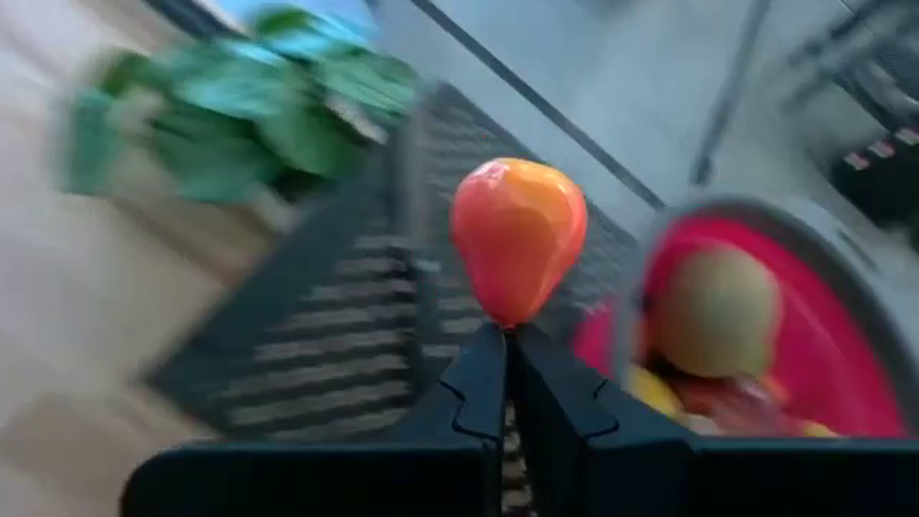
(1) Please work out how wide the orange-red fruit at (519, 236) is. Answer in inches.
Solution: 1.2 inches
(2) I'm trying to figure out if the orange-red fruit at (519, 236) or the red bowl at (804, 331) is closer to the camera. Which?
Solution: the orange-red fruit
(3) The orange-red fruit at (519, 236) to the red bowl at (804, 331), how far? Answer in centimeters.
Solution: 23.5 centimeters
